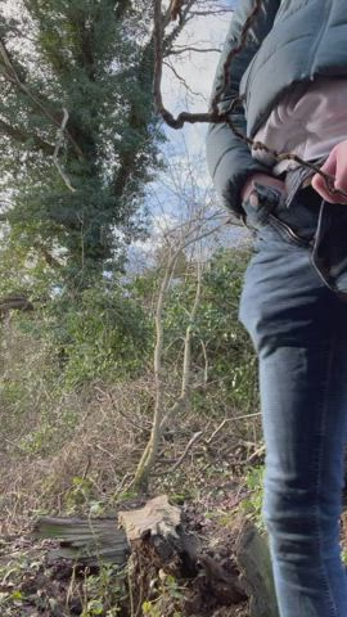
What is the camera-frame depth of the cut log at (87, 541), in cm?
243.2
